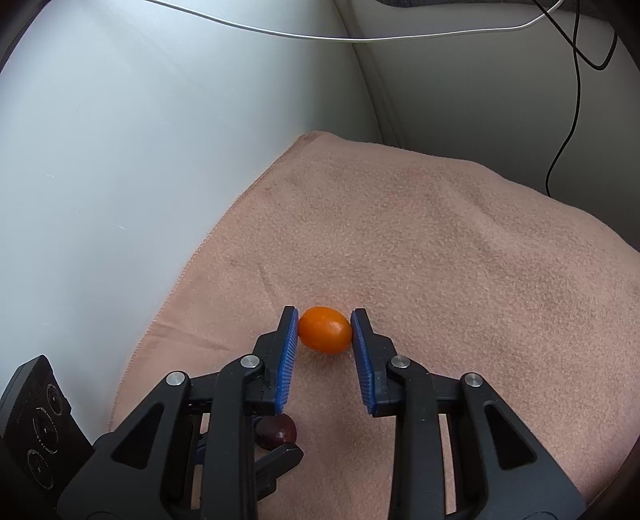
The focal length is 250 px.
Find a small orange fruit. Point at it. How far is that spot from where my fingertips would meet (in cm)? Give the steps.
Where the fingertips would meet: pixel (323, 320), depth ≈ 12.9 cm
Small orange fruit: pixel (325, 329), depth ≈ 11.7 cm
Ahead = object depth − fingertip depth = 11.7 − 12.9 = -1.2 cm
Right of the fingertips ≈ 0.1 cm
Down from the fingertips ≈ 0.1 cm
Straight-line distance = √(ahead² + right² + down²) = √((-1.2)² + 0.1² + 0.1²) = 1.2 cm
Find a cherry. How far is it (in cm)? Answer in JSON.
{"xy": [277, 430], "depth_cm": 10.2}
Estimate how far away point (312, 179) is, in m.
0.202
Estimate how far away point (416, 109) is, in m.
0.274
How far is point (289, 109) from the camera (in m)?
0.219
